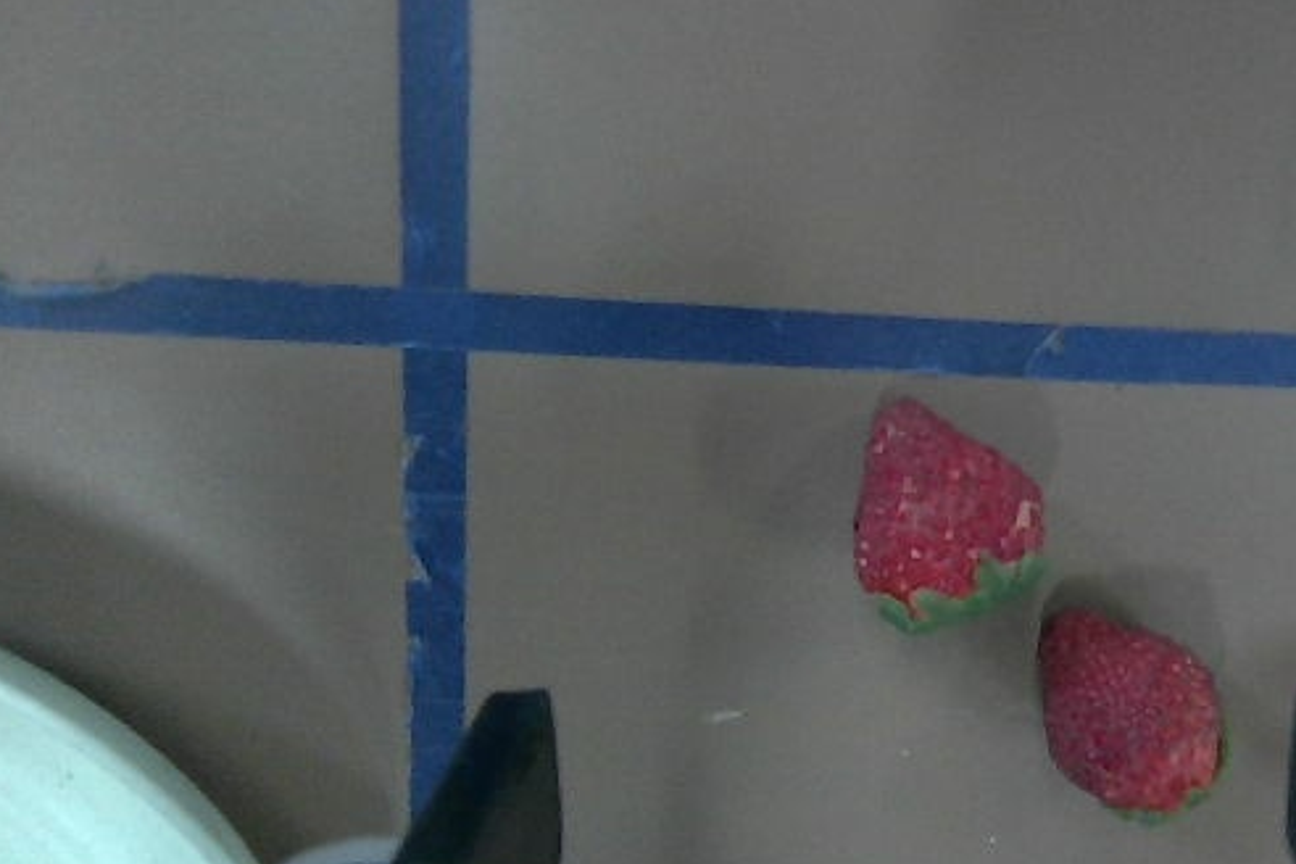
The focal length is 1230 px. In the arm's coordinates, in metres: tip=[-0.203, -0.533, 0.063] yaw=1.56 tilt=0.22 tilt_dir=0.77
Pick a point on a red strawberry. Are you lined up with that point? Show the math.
Red strawberry: at (949, 525)
Where the gripper would land: (874, 597)
Error right in the picture ~ 0.012 m
Error up in the picture ~ 0.012 m
Picture right, in the arm's axes = (cos(yaw), sin(yaw)) = (cos(1.56), sin(1.56)) = (0.011, 1.000)
Picture up, in the arm's axes = (-sin(yaw), cos(yaw)) = (-1.000, 0.011)
Move = error right * picture right + error up * picture up = 0.012 * (0.011, 1.000) + 0.012 * (-1.000, 0.011) = (-0.012, 0.012) m
Target = tip + move = (-0.203, -0.533) + (-0.012, 0.012) = (-0.215, -0.521) m
Length of the move = sqrt((-0.012)**2 + 0.012**2) = 0.017 m
Lined up (within 0.02 m)? 0.017 < 0.02, so yes
